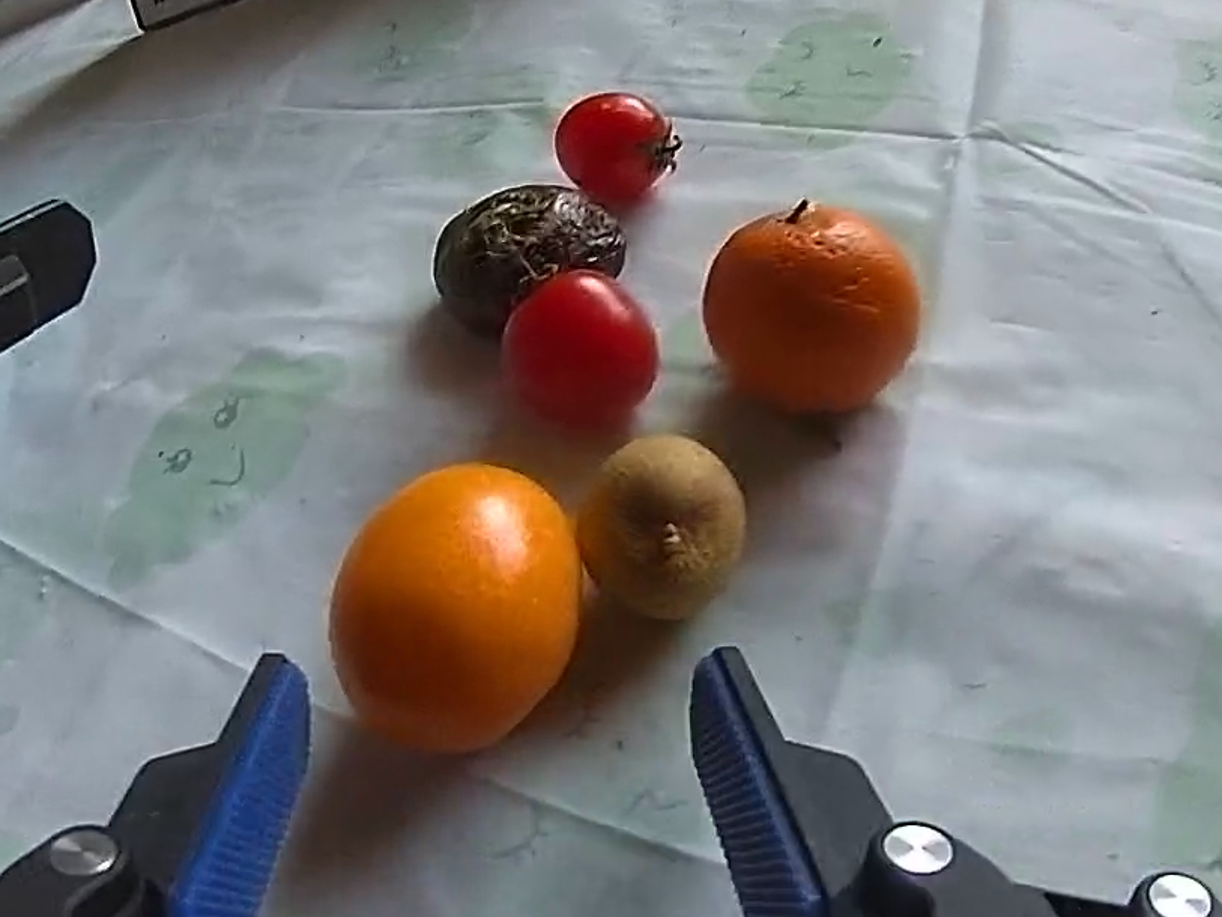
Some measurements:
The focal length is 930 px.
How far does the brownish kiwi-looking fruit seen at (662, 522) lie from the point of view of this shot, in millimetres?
136 millimetres
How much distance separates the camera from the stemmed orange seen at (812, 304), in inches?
5.7 inches
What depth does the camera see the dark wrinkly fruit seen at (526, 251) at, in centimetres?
18.3 centimetres
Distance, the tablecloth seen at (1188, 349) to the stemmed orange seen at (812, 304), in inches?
3.3 inches
